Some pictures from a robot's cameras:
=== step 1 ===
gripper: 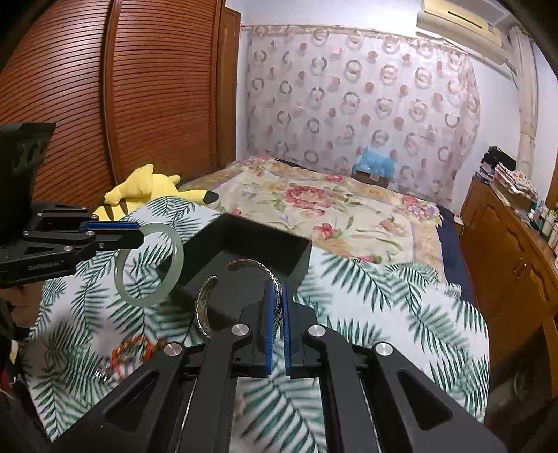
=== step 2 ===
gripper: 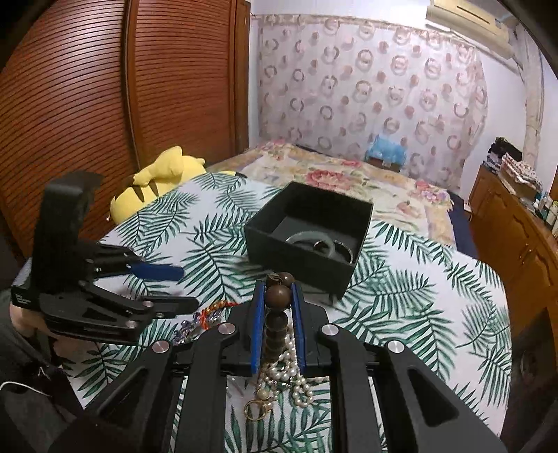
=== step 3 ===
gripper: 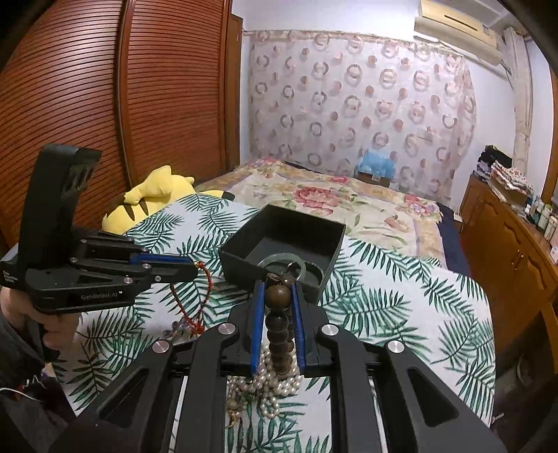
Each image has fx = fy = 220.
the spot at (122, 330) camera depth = 202 millimetres
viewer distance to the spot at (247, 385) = 162 millimetres
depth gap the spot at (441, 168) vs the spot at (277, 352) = 1362 millimetres
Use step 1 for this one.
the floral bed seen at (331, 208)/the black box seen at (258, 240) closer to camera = The black box
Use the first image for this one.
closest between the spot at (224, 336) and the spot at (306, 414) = The spot at (224, 336)
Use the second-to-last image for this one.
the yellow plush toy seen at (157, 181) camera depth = 646 millimetres
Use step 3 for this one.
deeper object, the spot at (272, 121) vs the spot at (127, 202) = The spot at (272, 121)
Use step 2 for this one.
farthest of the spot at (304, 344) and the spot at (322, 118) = The spot at (322, 118)
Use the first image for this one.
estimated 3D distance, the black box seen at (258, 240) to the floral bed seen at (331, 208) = 806 millimetres
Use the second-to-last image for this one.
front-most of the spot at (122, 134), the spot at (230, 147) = The spot at (122, 134)
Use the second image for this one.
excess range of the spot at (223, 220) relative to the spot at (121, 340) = 236 millimetres
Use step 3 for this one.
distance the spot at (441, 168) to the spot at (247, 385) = 2168 millimetres
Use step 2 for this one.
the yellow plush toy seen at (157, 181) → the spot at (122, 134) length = 363 millimetres
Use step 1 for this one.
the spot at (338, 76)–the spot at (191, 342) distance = 2096 millimetres
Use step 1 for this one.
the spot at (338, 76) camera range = 1477 millimetres
